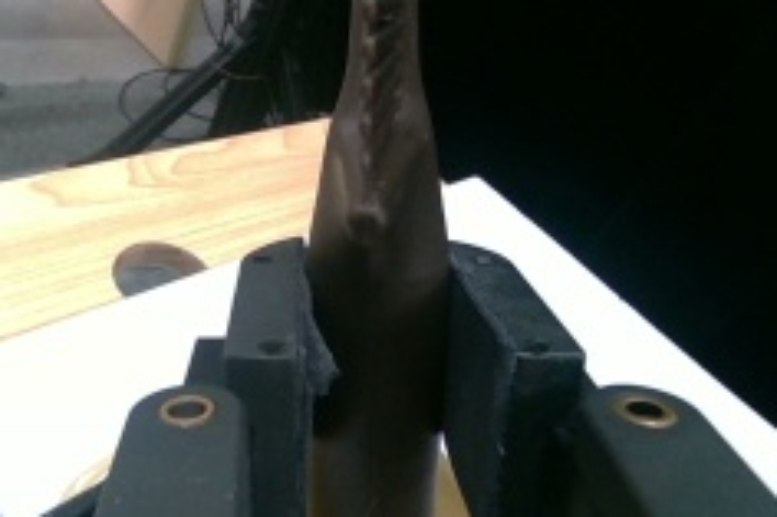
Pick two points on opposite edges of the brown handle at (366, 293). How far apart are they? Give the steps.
True size ≈ 1.8 cm
Edge pixels: (314, 293), (446, 293)
Apparent size = 446 − 314 = 132 px
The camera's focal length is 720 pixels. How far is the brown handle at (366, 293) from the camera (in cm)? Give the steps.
Distance from the camera = focal length × true size ÷ apparent size = 720 × 1.8 ÷ 132 = 9.8 cm
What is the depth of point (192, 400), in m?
0.075
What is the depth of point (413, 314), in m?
0.094
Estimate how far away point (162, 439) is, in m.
0.069
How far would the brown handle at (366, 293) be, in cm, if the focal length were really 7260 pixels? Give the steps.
Distance from the camera = focal length × true size ÷ apparent size = 7260 × 1.8 ÷ 132 = 99.0 cm
